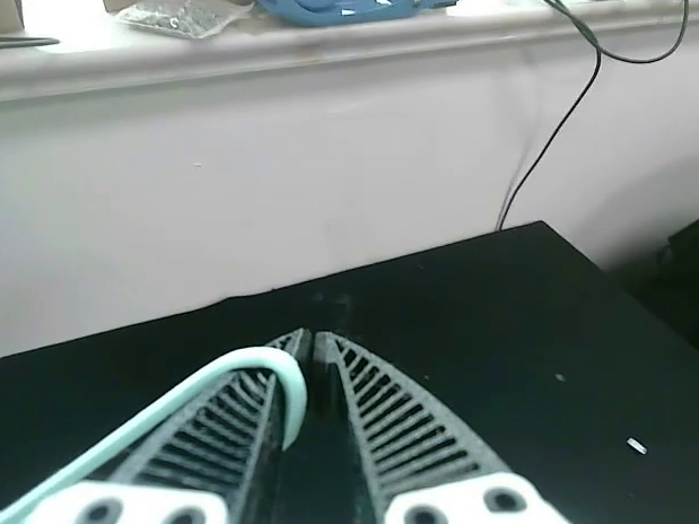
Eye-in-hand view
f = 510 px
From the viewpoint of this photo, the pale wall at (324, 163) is 0.504 meters away.
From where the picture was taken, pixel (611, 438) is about 0.420 meters away.
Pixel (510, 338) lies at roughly 0.505 meters from the camera.
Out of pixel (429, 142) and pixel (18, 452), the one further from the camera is pixel (429, 142).
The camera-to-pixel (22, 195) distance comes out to 0.401 meters.
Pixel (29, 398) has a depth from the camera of 0.456 meters.
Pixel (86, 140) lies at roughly 0.397 meters from the camera.
